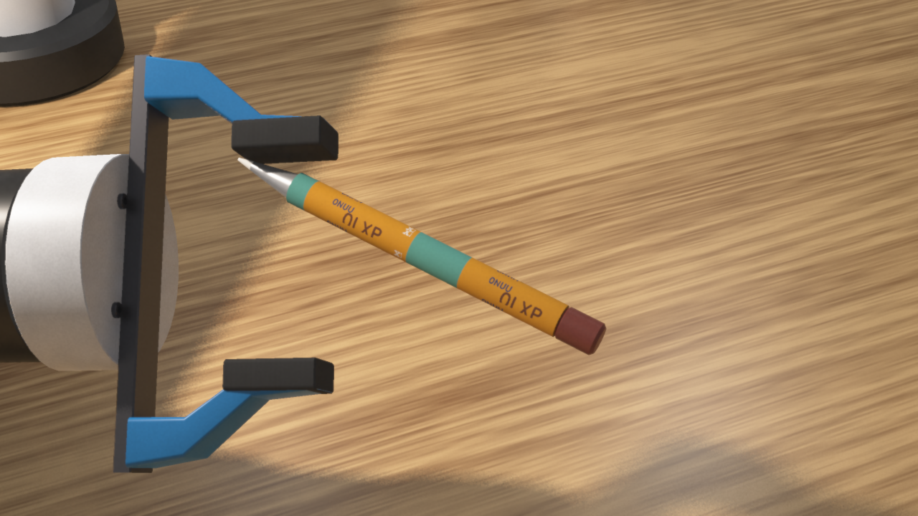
Q: How far does the camera sit from the pen located at (435, 258)? In cm, please. No need to be exact.
A: 35 cm
Q: Tell me the distance from the camera to the point at (543, 297). In cm, please. No need to be exact.
A: 35 cm
Q: Where along the depth axis is the point at (740, 441), counting from the camera? In cm, please. No need to be exact.
A: 48 cm
Q: Judging from the image, how far is the pen located at (435, 258) from the point at (471, 262)? In cm, please. No need to be exact.
A: 1 cm
Q: how far behind the point at (113, 197), depth-wise, is the point at (770, 477)? In cm, please. No need to be exact.
A: 10 cm
Q: Checking: how far is the point at (641, 66) from my camera right now? In cm, please. No need to be exact.
A: 74 cm
Q: Give me the range from the camera to the point at (471, 262). In cm, please. No need to be exact.
A: 35 cm
